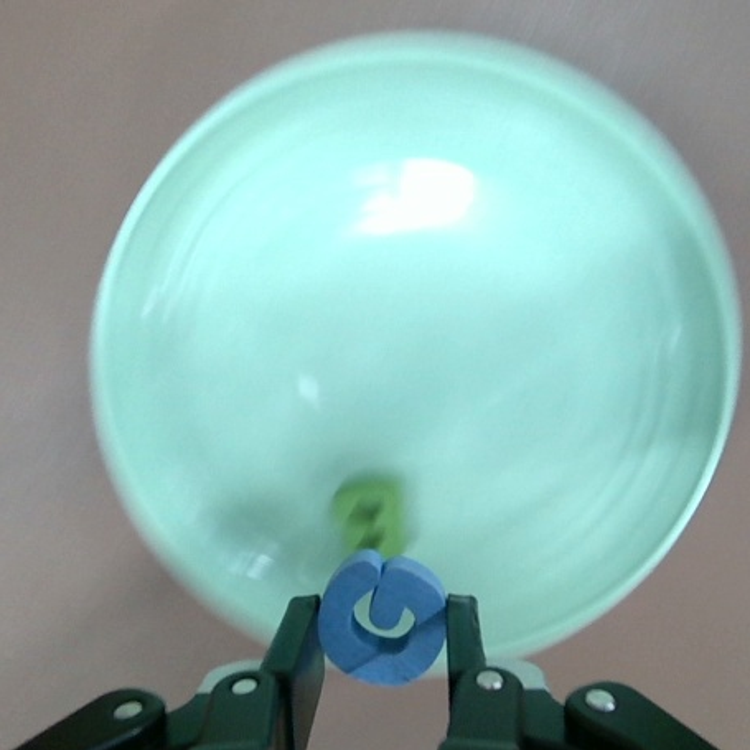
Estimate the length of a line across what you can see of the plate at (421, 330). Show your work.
True span: about 19.4 cm
Edge pixels: (92, 320), (739, 364)
Apparent span = sqrt((739 - 92)^2 + (364 - 320)^2) = 648 px
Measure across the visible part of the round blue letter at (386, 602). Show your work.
True span: about 2.9 cm
Edge pixels: (370, 683), (396, 557)
Apparent span = sqrt((396 - 370)^2 + (683 - 557)^2) = 129 px
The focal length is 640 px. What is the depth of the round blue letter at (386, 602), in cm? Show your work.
Depth = focal length * true span / apparent span = 640 * 2.9 / 129 = 14.4 cm
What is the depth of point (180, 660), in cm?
25.1
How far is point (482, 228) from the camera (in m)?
0.20
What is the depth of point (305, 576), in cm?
23.1
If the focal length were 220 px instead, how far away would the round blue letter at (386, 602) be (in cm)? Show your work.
Depth = focal length * true span / apparent span = 220 * 2.9 / 129 = 4.9 cm
